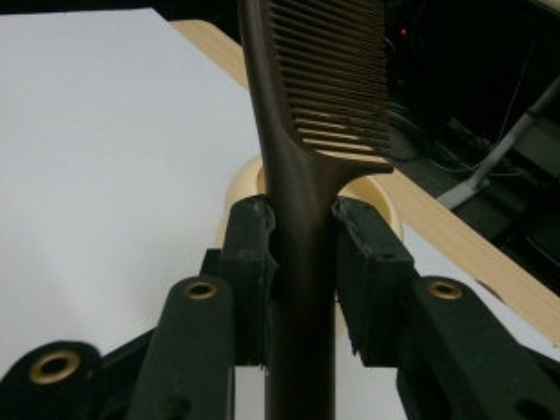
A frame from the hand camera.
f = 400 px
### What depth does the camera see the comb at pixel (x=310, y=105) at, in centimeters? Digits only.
11.0

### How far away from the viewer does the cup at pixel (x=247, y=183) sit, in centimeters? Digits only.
20.8

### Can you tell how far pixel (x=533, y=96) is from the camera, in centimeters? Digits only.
143.8

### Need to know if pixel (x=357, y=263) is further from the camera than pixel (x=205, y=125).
no

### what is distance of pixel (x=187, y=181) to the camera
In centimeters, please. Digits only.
33.4

